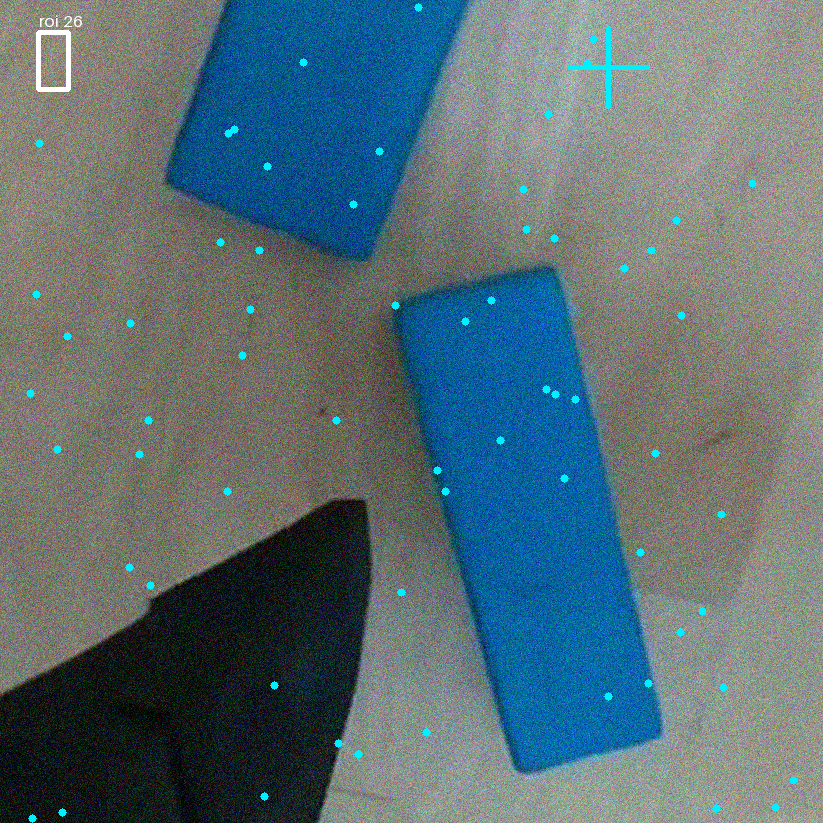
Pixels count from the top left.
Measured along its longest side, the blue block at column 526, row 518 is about 73 millimetres.
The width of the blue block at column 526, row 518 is 24 millimetres.
